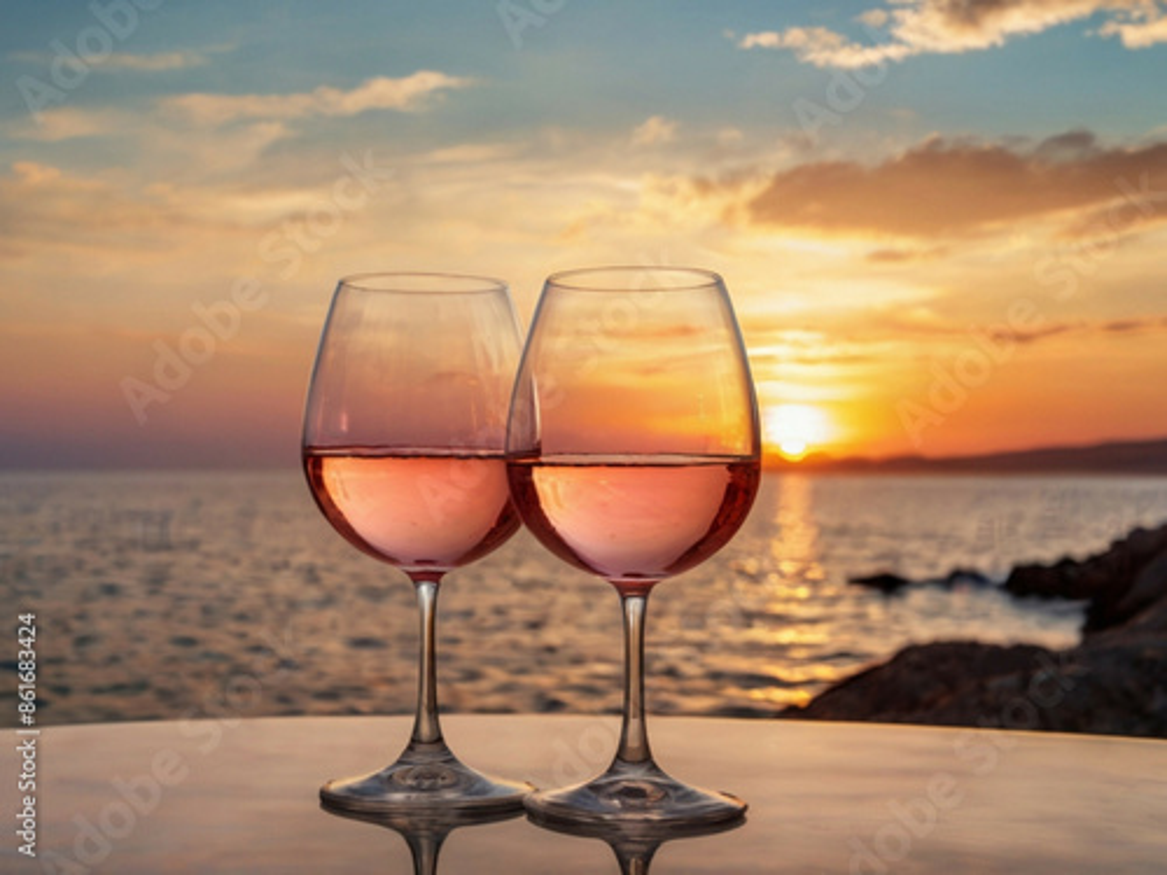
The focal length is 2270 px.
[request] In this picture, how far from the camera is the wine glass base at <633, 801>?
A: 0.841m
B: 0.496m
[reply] A
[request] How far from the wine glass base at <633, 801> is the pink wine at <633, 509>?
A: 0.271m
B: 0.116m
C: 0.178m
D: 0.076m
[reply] B
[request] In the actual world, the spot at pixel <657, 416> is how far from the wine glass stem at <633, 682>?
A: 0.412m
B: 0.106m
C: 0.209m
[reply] B
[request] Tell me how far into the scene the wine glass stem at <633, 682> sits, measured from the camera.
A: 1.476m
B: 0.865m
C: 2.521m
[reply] B
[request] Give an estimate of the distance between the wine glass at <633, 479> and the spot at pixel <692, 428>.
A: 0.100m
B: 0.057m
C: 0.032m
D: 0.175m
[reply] C
